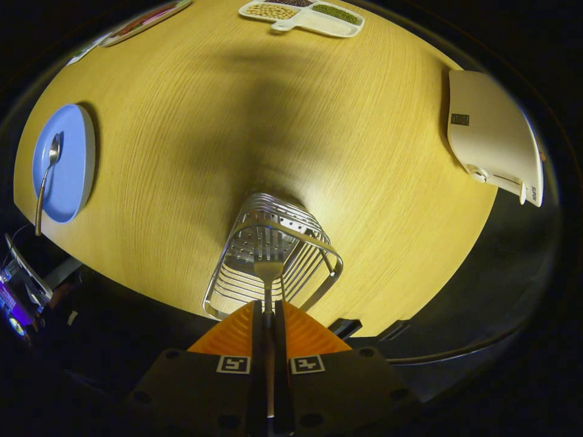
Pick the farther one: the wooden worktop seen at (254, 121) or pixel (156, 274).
Pixel (156, 274) is further.

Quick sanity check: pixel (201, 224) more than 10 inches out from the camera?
Nope.

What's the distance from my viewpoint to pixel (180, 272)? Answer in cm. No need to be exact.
Roughly 23 centimeters from the viewpoint.

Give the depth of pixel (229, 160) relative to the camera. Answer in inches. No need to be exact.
Pixel (229, 160) sits about 7 inches away.

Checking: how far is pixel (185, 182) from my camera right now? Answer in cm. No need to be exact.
The depth is 19 centimeters.

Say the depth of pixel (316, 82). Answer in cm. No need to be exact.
Maybe 16 centimeters.

